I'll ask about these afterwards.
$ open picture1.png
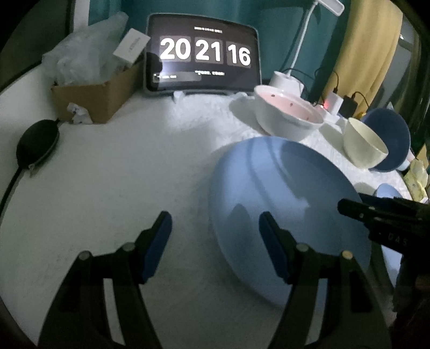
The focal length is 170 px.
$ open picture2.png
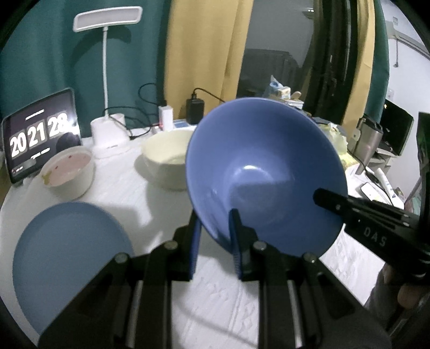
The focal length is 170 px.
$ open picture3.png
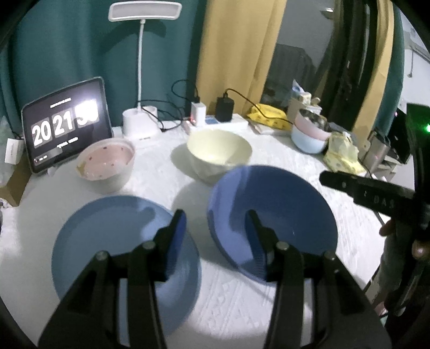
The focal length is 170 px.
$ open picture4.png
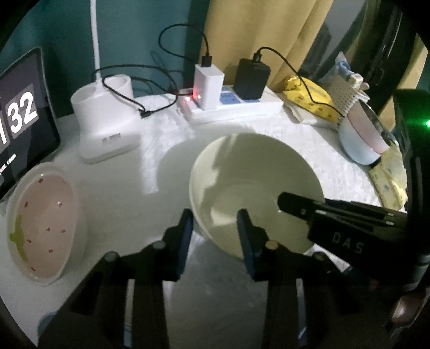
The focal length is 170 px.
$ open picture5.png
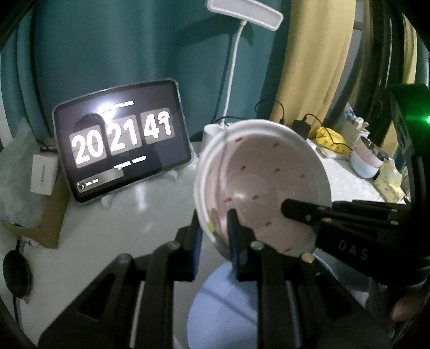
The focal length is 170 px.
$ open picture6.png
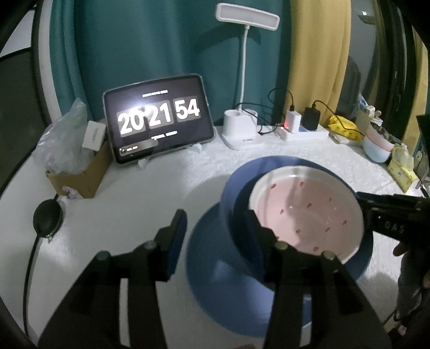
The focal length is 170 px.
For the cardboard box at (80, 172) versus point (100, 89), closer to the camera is the cardboard box at (80, 172).
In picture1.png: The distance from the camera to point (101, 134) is 18.6 cm.
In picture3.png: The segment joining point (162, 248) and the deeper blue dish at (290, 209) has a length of 21.2 cm.
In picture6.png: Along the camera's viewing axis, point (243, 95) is 40.6 cm out.
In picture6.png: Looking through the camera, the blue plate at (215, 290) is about 14.1 cm away.
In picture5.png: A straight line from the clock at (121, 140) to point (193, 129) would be 17.6 cm long.
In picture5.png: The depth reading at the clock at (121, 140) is 24.7 cm.
